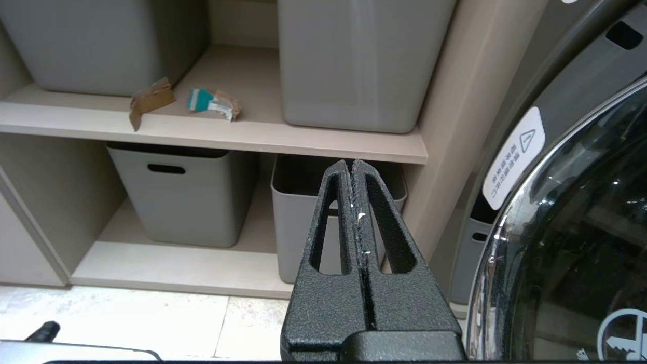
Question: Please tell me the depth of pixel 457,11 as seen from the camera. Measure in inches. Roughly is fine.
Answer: Depth: 19 inches.

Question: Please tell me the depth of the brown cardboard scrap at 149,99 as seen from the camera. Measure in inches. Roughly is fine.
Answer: Depth: 24 inches.

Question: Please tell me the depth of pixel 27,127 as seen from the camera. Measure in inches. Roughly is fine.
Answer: Depth: 21 inches.

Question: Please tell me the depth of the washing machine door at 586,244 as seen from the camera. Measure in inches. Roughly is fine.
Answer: Depth: 10 inches.

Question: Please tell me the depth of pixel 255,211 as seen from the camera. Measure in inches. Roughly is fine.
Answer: Depth: 39 inches.

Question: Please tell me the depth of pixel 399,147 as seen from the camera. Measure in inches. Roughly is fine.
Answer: Depth: 23 inches.

